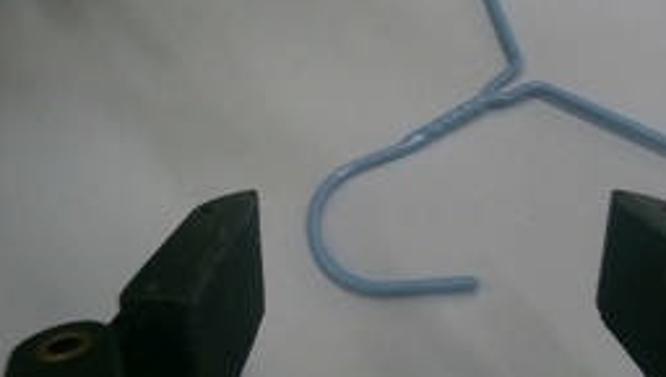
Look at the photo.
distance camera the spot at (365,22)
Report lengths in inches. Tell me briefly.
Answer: Somewhere near 8.9 inches.
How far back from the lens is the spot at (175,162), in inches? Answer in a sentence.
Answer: The depth is 8.2 inches.
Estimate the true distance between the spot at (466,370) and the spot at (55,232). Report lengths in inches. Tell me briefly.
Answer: 5.7 inches or so.
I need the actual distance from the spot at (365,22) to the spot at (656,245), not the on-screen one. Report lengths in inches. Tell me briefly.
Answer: ~6.6 inches
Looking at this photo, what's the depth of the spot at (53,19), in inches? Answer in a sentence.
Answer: Its depth is about 9.8 inches.
